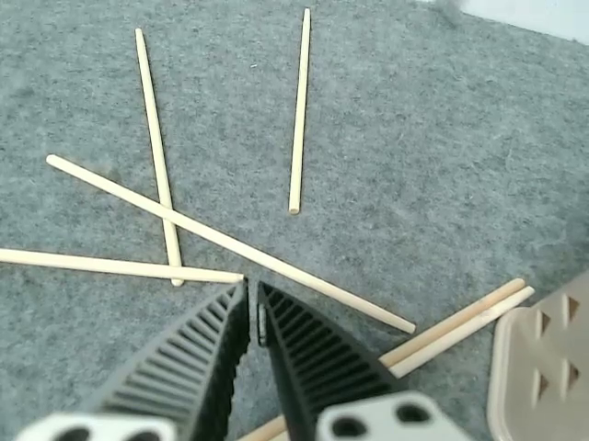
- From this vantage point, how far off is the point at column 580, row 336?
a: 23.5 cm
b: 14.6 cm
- b
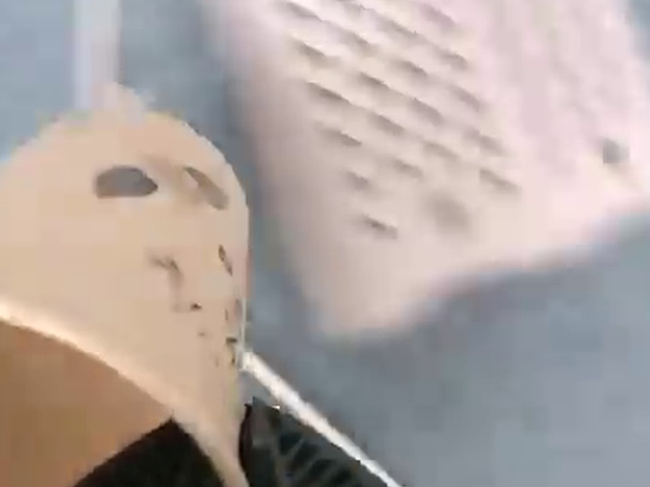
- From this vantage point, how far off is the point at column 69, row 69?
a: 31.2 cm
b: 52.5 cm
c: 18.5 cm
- a
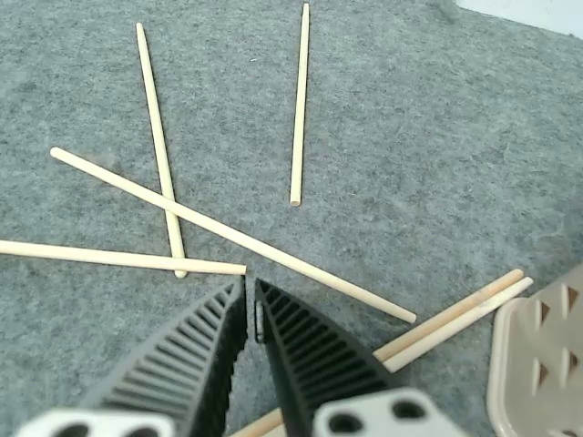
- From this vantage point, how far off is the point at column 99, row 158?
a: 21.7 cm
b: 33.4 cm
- a
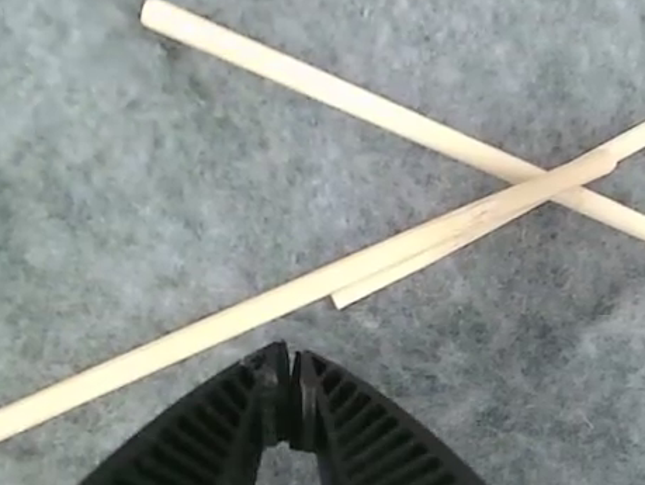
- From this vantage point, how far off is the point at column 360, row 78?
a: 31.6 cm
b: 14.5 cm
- b
